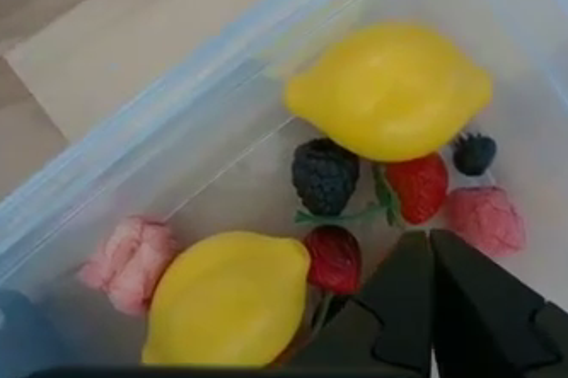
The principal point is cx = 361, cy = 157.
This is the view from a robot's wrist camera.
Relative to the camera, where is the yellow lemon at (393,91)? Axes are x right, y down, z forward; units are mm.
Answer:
[9, -20, 164]
